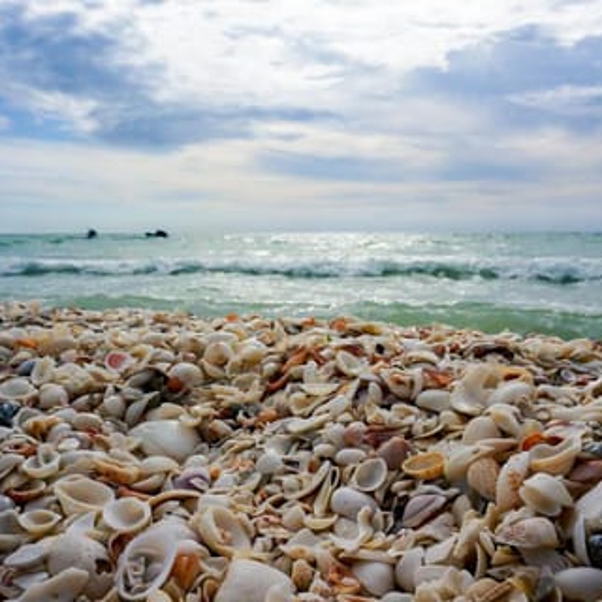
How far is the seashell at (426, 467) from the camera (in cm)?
28.8
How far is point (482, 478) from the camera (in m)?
0.26
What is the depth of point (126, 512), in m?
0.27
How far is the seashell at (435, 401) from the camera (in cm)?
34.6
